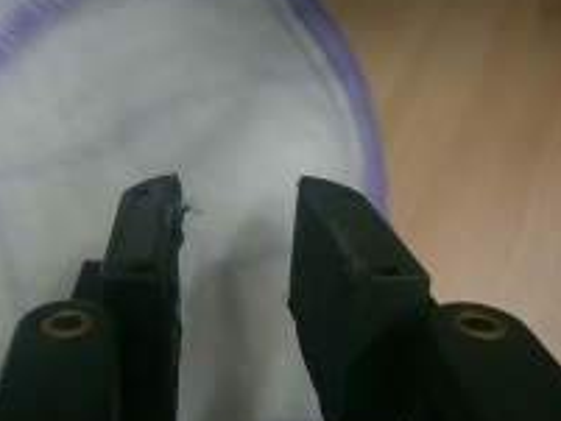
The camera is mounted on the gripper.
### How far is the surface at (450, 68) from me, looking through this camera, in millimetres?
173 mm

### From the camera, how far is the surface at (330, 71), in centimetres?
16.7 cm

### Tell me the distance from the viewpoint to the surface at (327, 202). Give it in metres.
0.096 m

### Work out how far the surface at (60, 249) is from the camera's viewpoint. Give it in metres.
0.133 m

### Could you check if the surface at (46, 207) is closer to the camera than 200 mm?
Yes

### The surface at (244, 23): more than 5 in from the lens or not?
Yes

